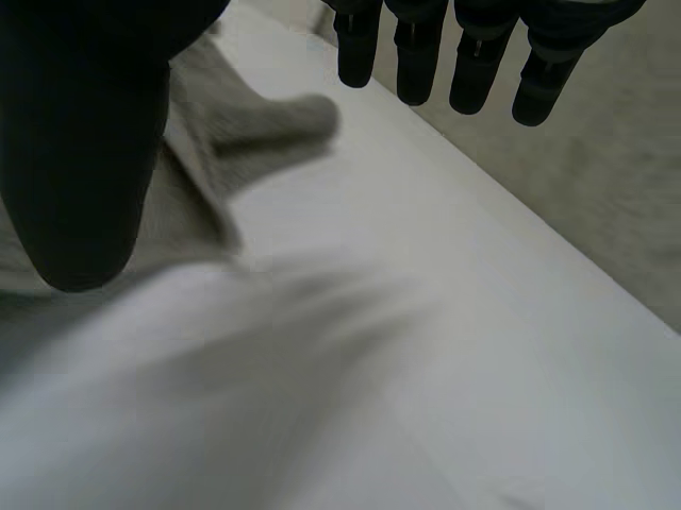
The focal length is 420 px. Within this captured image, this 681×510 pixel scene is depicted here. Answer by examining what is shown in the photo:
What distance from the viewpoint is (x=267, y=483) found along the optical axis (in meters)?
0.17

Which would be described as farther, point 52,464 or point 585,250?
point 585,250

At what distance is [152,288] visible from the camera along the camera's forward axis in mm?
209

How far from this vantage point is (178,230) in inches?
9.71

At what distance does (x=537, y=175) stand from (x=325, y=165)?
425 millimetres

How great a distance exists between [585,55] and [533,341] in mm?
483

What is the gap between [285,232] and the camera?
11.64 inches

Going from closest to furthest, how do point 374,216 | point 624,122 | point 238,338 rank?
point 238,338, point 374,216, point 624,122

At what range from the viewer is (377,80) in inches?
33.07

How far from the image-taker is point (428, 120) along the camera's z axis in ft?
2.56

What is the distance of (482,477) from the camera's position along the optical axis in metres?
0.22

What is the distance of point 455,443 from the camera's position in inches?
8.90

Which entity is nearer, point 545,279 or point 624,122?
point 545,279

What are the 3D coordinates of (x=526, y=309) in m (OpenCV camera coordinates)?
(0.174, 0.054, 0.384)

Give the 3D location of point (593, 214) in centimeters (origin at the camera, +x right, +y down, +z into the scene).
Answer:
(38.4, -5.6, 62.3)

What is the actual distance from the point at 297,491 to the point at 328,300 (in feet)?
0.39

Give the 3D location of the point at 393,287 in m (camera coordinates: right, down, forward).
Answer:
(0.041, 0.026, 0.308)

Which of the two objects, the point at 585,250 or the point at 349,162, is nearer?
the point at 349,162

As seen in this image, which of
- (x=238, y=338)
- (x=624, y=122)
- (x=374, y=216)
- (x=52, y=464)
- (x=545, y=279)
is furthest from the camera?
(x=624, y=122)

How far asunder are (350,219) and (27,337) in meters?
0.24

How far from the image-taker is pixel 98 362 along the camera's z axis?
0.559ft

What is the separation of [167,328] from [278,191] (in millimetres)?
162

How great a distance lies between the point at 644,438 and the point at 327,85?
0.55 meters
